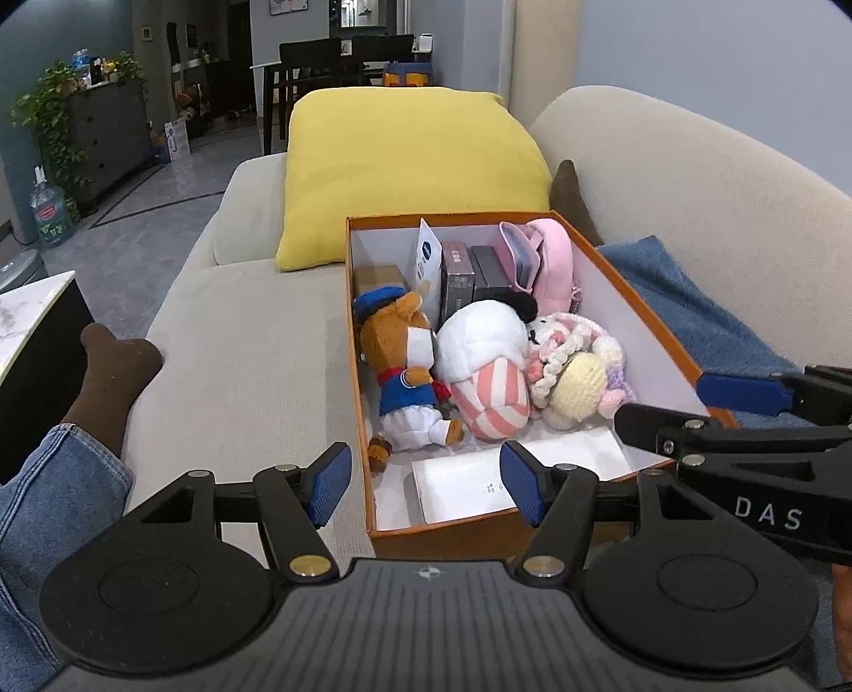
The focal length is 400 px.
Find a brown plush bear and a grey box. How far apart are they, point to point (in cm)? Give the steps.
Brown plush bear: at (394, 335), depth: about 30.4 cm
Grey box: at (457, 270), depth: about 32.8 cm
Gap in the image plane: about 7.5 cm
Depth gap = 32.8 - 30.4 = 2.4 cm
Distance = sqrt(gap in the image plane^2 + depth gap^2) = sqrt(7.5^2 + 2.4^2) = 7.9 cm
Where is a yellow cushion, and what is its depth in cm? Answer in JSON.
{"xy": [368, 150], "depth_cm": 51.6}
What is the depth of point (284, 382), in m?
0.372
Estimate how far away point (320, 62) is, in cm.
202.2
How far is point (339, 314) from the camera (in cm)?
44.4
